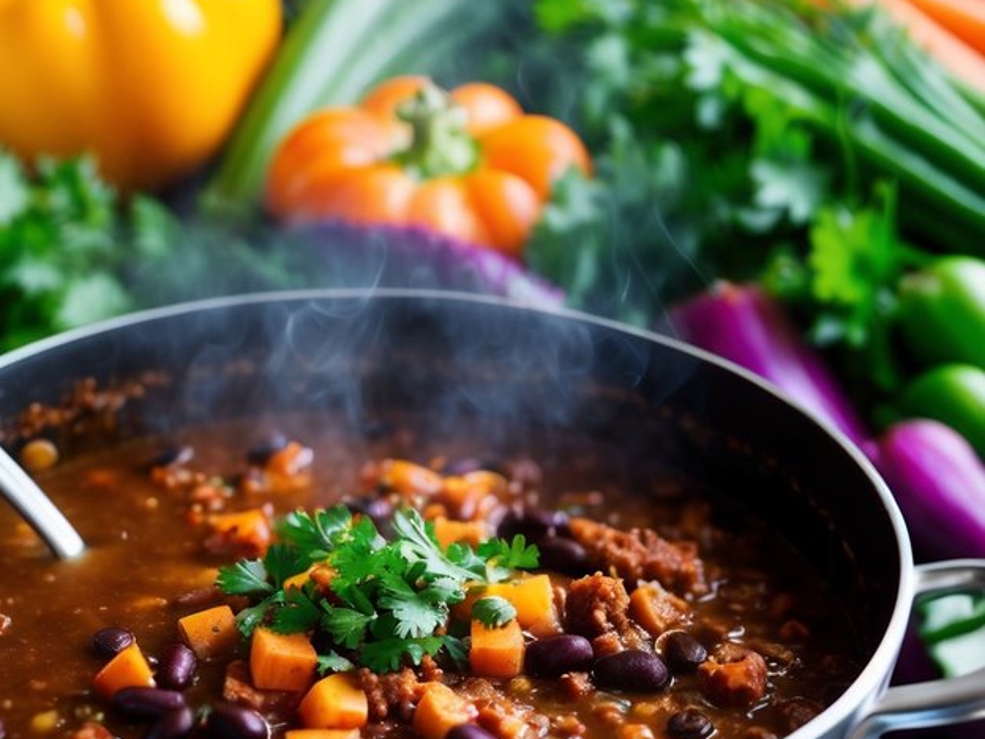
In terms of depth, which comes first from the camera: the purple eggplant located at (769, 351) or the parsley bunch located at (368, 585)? the parsley bunch
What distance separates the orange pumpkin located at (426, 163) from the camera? 102.0 centimetres
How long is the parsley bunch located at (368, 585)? 7.5 centimetres
